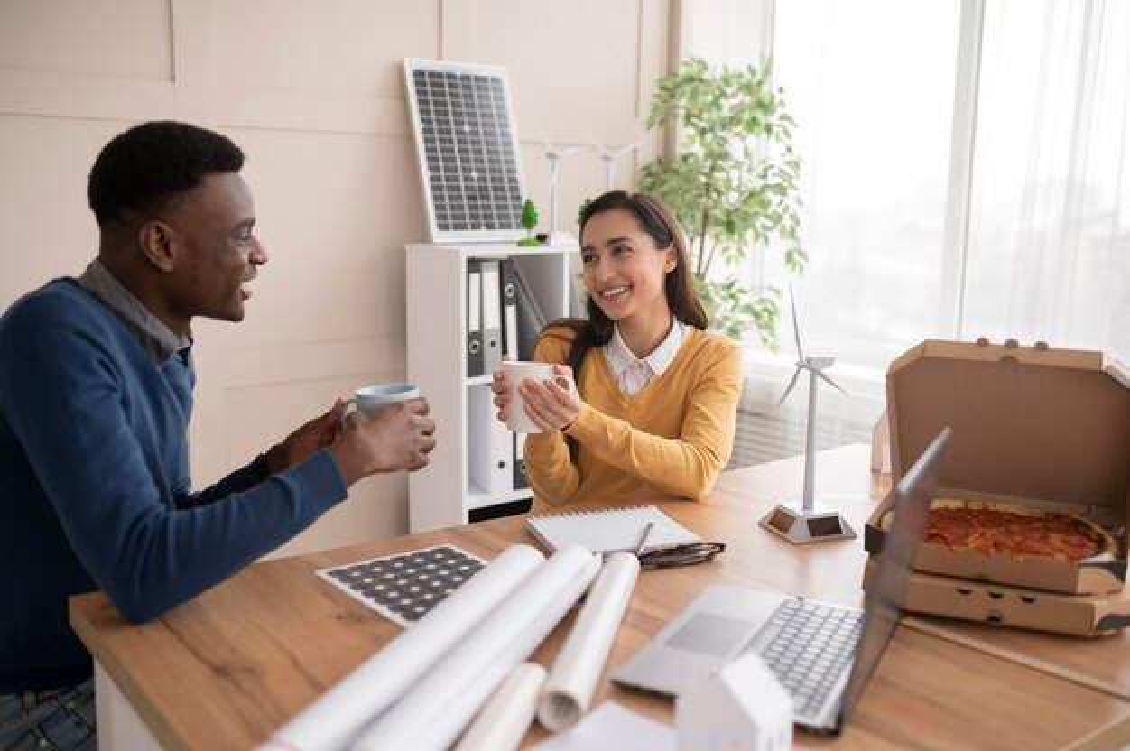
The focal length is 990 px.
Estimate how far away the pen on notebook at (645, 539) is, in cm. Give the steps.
Edges: (652, 521), (636, 556)
Actual size ≈ 5.6 cm
Apparent size = √((652 - 636)² + (556 - 521)²) = 38 px
Depth = focal length · actual size / apparent size = 990 · 5.6 / 38 = 145.9 cm
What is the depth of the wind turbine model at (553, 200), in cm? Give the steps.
Edges: (563, 147), (555, 245)
Actual size ≈ 33.2 cm
Apparent size = √((563 - 555)² + (245 - 147)²) = 98 px
Depth = focal length · actual size / apparent size = 990 · 33.2 / 98 = 335.4 cm
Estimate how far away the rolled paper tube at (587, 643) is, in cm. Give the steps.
Edges: (621, 552), (552, 733)
Actual size ≈ 20.3 cm
Apparent size = √((621 - 552)² + (733 - 552)²) = 194 px
Depth = focal length · actual size / apparent size = 990 · 20.3 / 194 = 103.6 cm
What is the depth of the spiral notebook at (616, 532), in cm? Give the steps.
Edges: (527, 521), (703, 541)
Actual size ≈ 27.4 cm
Apparent size = √((703 - 527)² + (541 - 521)²) = 177 px
Depth = focal length · actual size / apparent size = 990 · 27.4 / 177 = 153.3 cm
